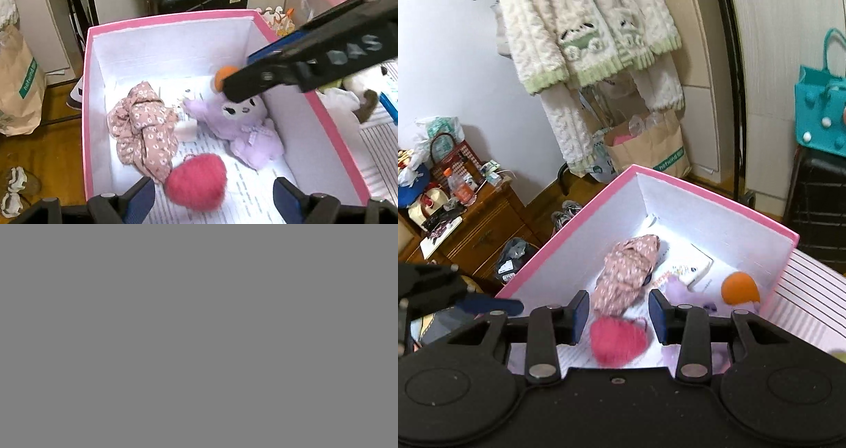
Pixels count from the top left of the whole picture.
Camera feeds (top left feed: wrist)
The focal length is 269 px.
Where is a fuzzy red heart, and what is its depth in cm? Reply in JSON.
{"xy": [198, 185], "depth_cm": 24.5}
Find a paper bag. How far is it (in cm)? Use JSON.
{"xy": [7, 91], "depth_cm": 69.4}
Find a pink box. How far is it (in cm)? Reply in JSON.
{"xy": [85, 113], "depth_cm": 19.9}
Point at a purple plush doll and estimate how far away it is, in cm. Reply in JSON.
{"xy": [245, 128], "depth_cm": 28.6}
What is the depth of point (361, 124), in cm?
35.3
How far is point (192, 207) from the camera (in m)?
0.247
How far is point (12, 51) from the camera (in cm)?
71.0
